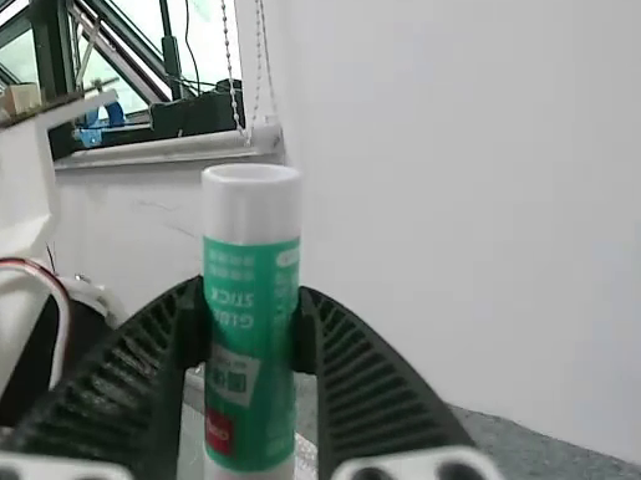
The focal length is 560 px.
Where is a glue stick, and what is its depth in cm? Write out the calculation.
Location: (249, 306)
Opposite edges: (210, 321), (293, 322)
Apparent span = sqrt((293 - 210)^2 + (322 - 321)^2) = 83 px
True span: about 1.8 cm
Distance from the camera = focal length * true span / apparent span = 560 * 1.8 / 83 = 12.1 cm
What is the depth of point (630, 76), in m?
0.38
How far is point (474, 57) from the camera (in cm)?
46.6
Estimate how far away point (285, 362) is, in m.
0.12
